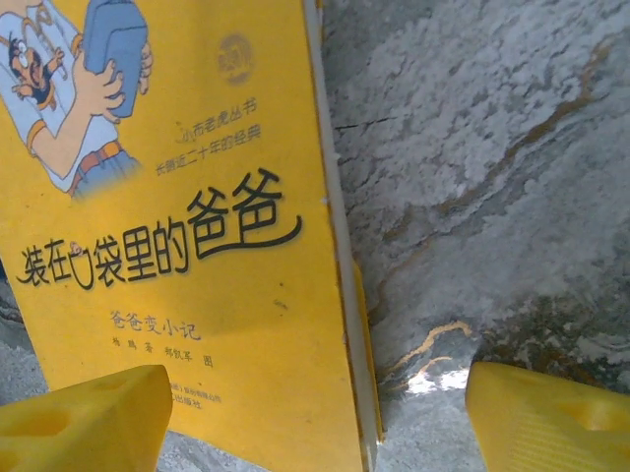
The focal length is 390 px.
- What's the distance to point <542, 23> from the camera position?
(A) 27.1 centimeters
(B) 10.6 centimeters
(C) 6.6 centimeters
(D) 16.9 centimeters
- (C) 6.6 centimeters
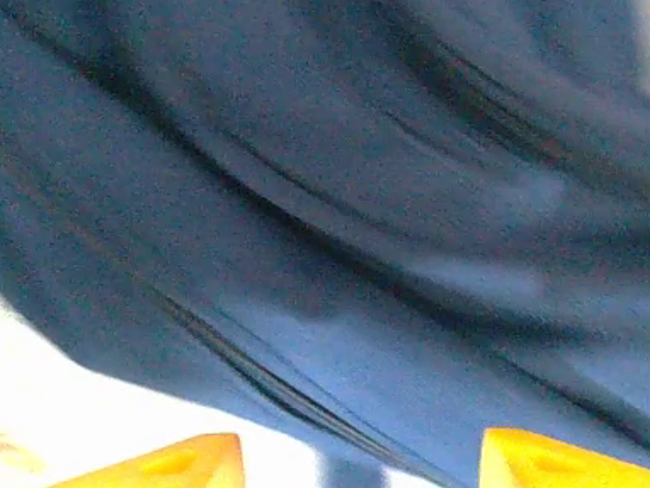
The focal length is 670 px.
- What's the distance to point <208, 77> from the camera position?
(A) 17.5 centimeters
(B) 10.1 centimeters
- (A) 17.5 centimeters
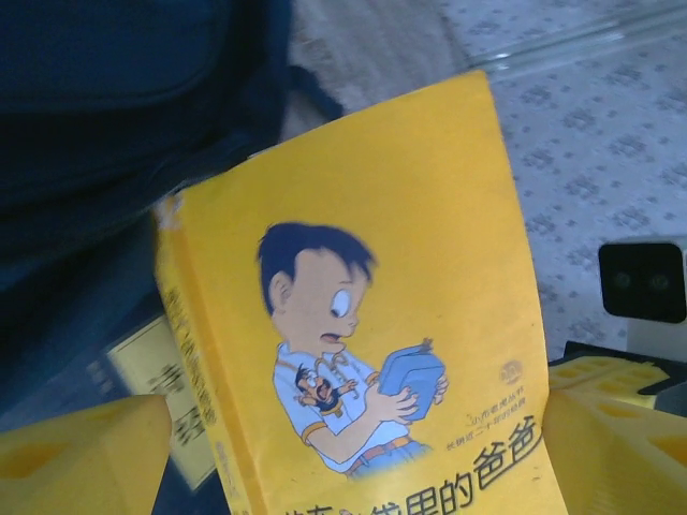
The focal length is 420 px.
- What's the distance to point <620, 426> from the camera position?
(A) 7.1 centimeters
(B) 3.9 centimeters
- (A) 7.1 centimeters
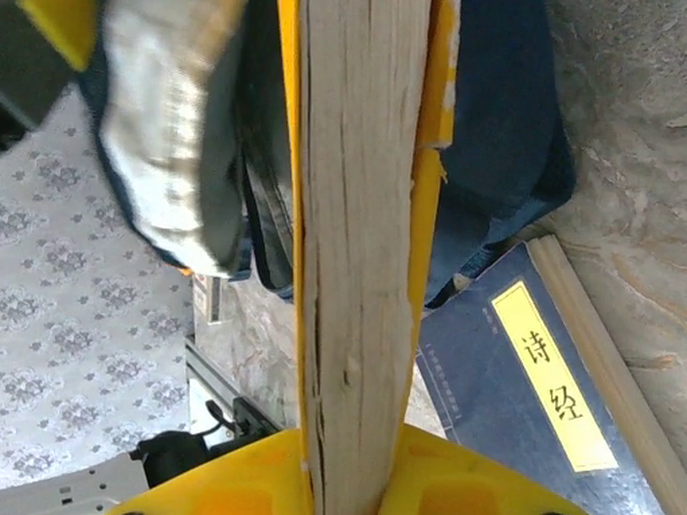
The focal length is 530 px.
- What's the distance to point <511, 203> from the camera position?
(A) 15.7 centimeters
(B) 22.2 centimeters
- (B) 22.2 centimeters
